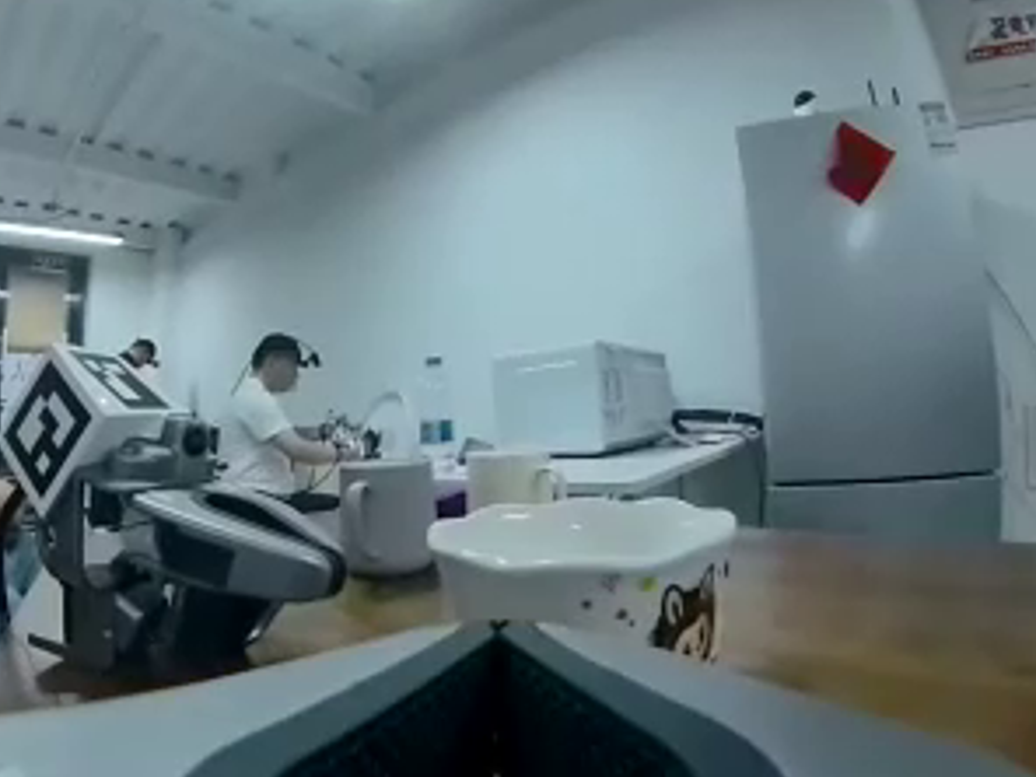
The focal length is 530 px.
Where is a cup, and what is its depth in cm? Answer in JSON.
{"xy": [600, 565], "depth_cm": 13.2}
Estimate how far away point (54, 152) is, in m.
2.771
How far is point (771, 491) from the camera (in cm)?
111.8
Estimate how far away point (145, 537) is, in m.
0.216
